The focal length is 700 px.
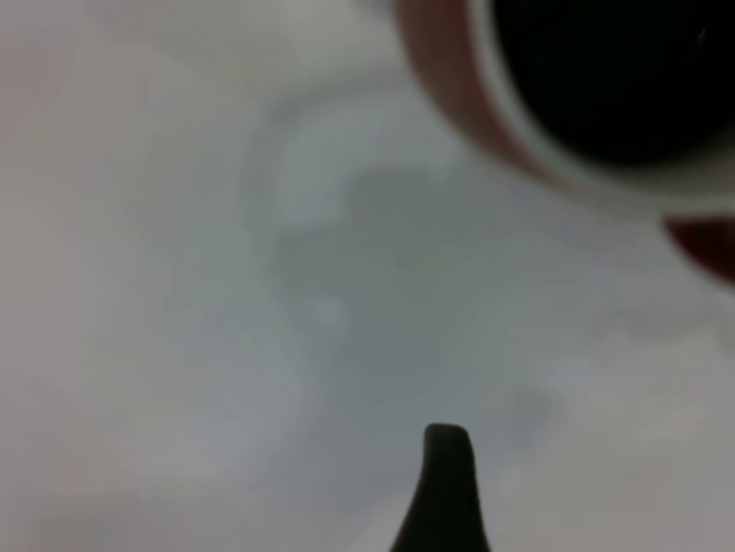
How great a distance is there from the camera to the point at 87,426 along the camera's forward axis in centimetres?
24.7

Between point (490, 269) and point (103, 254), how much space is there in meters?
0.125

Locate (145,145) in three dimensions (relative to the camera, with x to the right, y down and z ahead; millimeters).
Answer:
(-65, -41, 212)

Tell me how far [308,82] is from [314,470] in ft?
0.453

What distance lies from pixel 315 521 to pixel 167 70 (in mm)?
169

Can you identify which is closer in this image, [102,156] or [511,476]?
[102,156]

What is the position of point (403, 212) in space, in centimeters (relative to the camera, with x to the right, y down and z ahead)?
(1.3, -2.2, 22.2)

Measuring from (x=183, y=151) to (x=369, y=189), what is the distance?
5.8 centimetres

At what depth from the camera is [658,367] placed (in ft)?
0.806

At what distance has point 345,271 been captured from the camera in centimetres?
22.9

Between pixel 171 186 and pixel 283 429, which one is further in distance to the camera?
pixel 283 429

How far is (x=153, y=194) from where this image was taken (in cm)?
21.8

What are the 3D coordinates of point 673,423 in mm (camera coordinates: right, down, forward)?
(113, 51, 254)

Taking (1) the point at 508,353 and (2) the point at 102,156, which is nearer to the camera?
(2) the point at 102,156

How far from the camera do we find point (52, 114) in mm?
208

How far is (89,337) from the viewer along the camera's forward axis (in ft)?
0.770

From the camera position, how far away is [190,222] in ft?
0.726

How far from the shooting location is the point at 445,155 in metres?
0.215

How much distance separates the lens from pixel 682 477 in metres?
0.264

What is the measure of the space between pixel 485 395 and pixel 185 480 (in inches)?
4.46

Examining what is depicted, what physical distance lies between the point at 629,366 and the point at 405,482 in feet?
0.297
